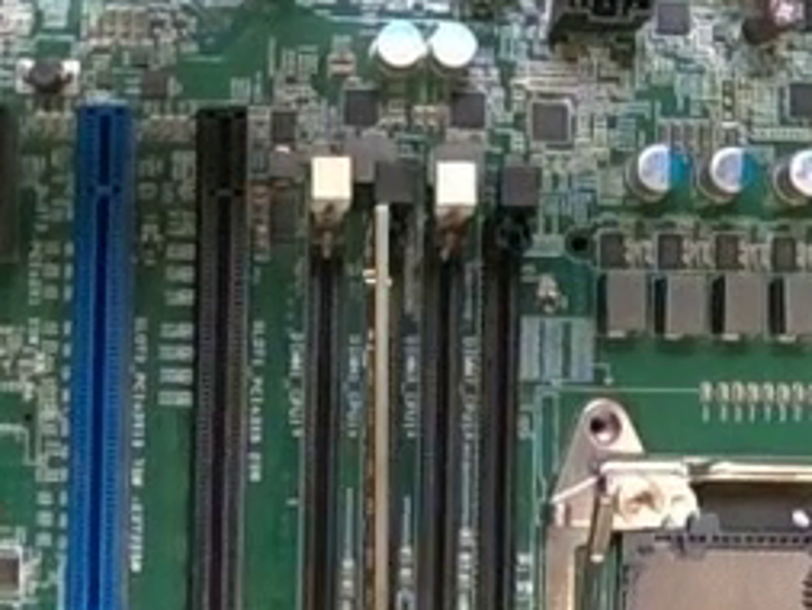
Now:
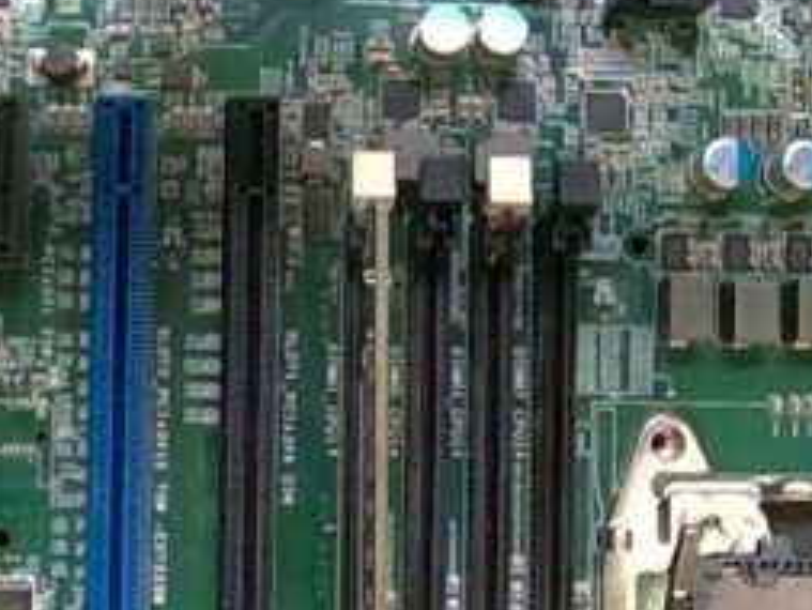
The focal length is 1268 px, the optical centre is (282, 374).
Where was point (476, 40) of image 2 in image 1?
[430, 53]
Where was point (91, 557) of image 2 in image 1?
[73, 527]
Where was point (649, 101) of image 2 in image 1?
[591, 110]
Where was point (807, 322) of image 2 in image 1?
[733, 316]
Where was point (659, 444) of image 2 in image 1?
[597, 427]
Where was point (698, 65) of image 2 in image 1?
[635, 78]
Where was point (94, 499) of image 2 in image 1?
[76, 474]
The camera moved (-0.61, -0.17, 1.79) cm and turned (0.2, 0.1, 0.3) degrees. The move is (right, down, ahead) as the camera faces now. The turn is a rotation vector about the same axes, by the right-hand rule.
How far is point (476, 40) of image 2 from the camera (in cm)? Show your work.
In image 1: (430, 53)
Lens distortion: small
With the camera's turn undone = (430, 53) rotated by (-0.2, -0.1, -0.3) degrees = (426, 57)
Disparity in x = 426 - 476 = -50 px
Pixels from centre = 426 - 282 = 144 px
Depth = (focal length × move right - pixels from centre × move ahead) / disparity = (1268 × (-0.61) - 144 × 1.79) / (-50) = (-773.48 - 257.76) / (-50) = -1031.24 / (-50) = 20.6 cm
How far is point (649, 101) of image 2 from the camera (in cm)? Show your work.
In image 1: (591, 110)
Lens distortion: small
With the camera's turn undone = (591, 110) rotated by (-0.2, -0.1, -0.3) degrees = (587, 113)
Disparity in x = 587 - 649 = -62 px
Pixels from centre = 587 - 282 = 305 px
Depth = (focal length × move right - pixels from centre × move ahead) / disparity = (1268 × (-0.61) - 305 × 1.79) / (-62) = (-773.48 - 545.95) / (-62) = -1319.43 / (-62) = 21.3 cm
